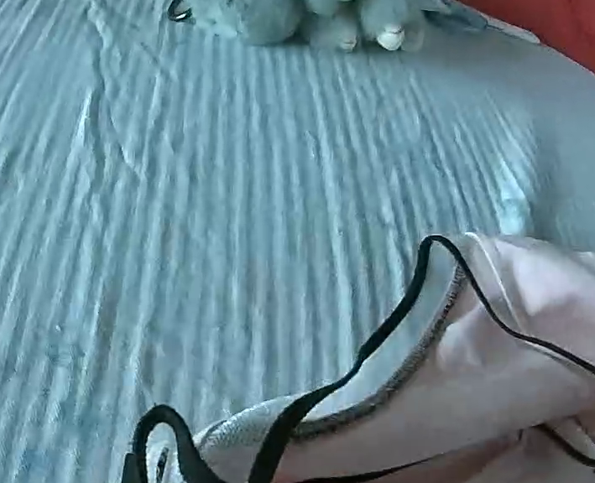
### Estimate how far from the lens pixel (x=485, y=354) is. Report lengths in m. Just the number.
0.162

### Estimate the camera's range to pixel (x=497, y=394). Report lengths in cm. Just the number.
15.3

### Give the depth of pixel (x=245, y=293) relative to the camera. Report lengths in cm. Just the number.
17.7

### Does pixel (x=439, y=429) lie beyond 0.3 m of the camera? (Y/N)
N

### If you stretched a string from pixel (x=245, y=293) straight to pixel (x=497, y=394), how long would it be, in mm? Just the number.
92

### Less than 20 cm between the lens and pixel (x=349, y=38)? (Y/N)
N

